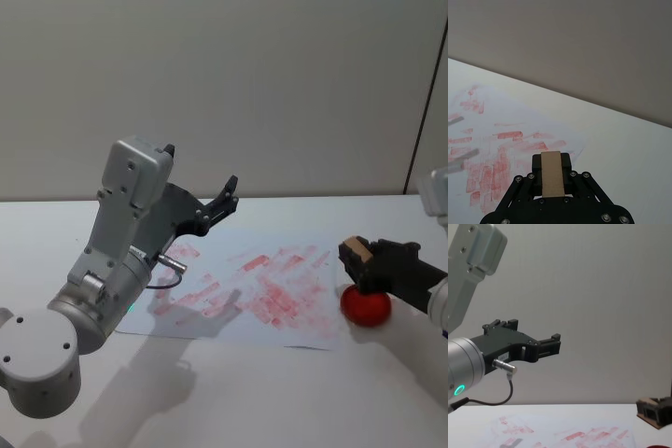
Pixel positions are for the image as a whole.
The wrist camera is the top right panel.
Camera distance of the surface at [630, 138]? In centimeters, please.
The depth is 30.9cm.
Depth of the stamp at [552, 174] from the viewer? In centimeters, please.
The camera is 14.7cm from the stamp at [552, 174].
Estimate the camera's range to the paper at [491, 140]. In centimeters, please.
It's 30.3cm away.
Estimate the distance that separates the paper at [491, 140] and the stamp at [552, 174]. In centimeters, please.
Somewhere around 19.1cm.
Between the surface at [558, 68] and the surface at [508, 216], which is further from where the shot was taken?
The surface at [558, 68] lies farther out.
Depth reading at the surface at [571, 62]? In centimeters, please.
The depth is 34.8cm.
